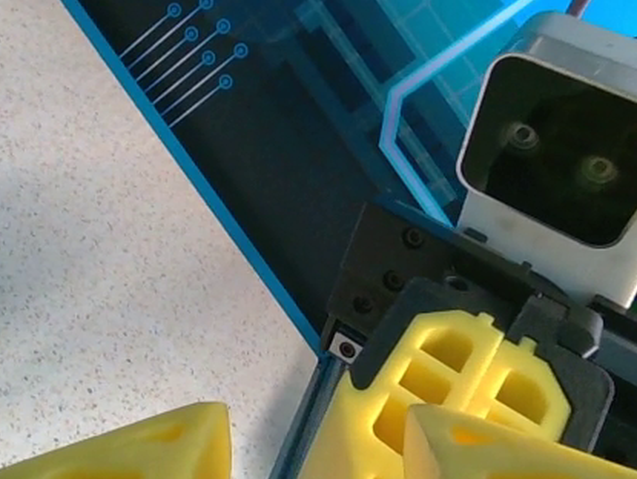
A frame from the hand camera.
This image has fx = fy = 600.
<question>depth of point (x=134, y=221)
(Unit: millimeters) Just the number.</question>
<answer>553</answer>
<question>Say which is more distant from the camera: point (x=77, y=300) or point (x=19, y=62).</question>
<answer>point (x=19, y=62)</answer>
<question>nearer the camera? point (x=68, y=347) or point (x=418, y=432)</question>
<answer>point (x=418, y=432)</answer>
